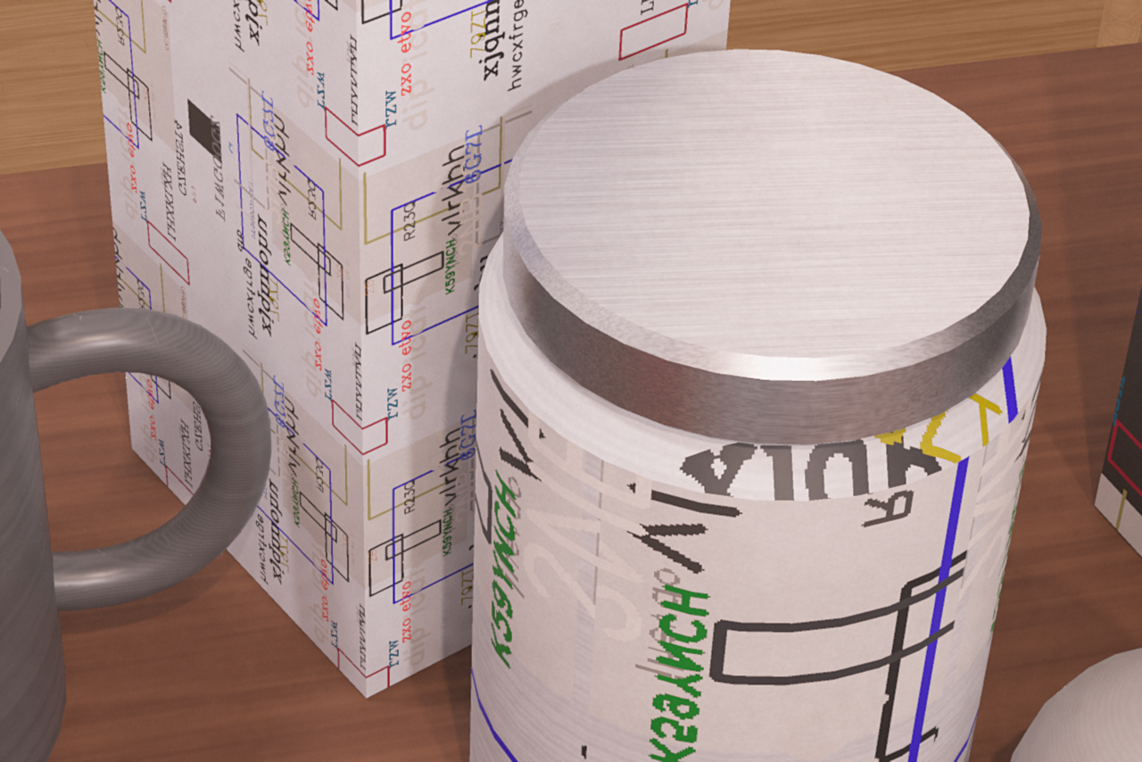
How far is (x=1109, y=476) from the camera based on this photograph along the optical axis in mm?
515

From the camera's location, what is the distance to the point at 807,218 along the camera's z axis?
1.264 ft

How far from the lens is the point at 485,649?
1.406ft

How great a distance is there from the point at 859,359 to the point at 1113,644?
15.2 cm

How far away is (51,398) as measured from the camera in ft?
1.76

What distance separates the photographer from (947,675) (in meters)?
0.41

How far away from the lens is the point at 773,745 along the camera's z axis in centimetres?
40.3

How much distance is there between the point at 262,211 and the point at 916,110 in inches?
4.06

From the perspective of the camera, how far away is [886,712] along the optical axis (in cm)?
40.6

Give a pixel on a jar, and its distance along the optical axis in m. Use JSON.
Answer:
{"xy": [749, 418], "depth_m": 0.367}

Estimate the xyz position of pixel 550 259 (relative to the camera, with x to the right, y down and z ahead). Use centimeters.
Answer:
(-0.3, -1.6, 37.7)

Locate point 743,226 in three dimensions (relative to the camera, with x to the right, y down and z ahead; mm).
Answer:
(23, -21, 384)

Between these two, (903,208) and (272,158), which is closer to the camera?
(903,208)

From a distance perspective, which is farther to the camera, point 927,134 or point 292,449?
point 292,449

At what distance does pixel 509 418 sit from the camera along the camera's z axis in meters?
0.39

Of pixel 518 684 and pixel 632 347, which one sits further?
pixel 518 684

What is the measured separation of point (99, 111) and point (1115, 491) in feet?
5.19

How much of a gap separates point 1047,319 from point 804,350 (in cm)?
21.0
